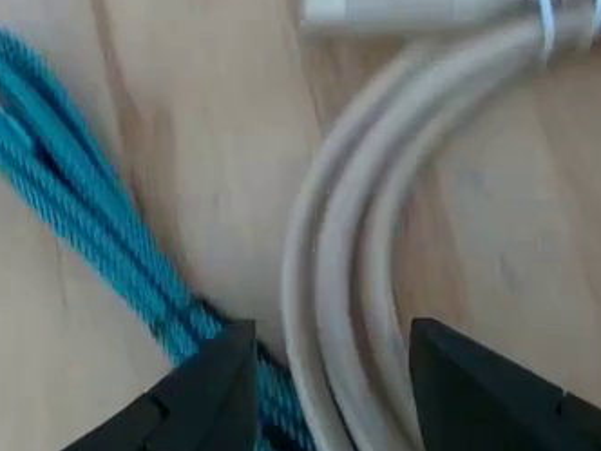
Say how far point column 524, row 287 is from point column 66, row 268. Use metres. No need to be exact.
0.10 meters
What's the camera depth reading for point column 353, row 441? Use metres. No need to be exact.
0.11 meters
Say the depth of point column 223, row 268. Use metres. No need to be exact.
0.13 meters
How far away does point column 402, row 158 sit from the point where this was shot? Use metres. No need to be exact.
0.12 meters
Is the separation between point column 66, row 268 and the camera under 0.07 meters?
no
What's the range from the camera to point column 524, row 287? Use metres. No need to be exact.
0.12 meters
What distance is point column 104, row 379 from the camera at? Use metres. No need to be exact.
0.13 meters
